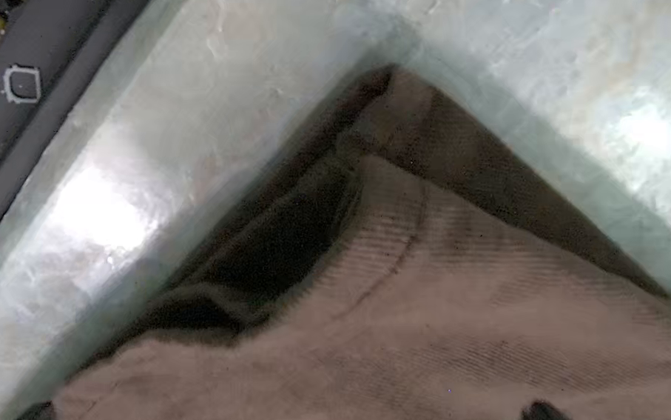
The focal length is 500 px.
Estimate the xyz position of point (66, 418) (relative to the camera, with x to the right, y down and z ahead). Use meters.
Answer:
(-0.084, 0.059, 0.156)

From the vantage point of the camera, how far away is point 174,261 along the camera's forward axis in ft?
0.464

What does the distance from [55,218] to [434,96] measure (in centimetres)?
10.4

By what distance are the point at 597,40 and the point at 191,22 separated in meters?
0.105

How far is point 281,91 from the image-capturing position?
12.2cm

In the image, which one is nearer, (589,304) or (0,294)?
(0,294)

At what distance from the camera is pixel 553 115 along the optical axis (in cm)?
14.2

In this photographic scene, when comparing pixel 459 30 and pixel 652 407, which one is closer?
pixel 459 30

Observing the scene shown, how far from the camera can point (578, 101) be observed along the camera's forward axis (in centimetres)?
14.1

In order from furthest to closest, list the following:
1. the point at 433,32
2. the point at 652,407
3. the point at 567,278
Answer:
the point at 652,407 > the point at 567,278 > the point at 433,32

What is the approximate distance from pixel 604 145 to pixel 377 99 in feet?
0.236

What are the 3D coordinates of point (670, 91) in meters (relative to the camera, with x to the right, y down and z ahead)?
(0.093, -0.032, 0.146)

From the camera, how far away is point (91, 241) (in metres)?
0.133

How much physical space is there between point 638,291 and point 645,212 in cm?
2.3

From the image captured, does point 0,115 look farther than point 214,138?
Yes

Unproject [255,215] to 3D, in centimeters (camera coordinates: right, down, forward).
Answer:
(-2.3, 0.1, 13.7)

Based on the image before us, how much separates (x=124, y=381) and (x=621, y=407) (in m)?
0.166

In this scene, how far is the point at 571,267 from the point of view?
0.487ft

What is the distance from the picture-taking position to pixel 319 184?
130mm

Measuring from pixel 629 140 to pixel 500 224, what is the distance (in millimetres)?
49

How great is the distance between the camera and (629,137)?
0.151 metres

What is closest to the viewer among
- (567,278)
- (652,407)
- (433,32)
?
(433,32)

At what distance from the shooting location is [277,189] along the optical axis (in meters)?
0.135
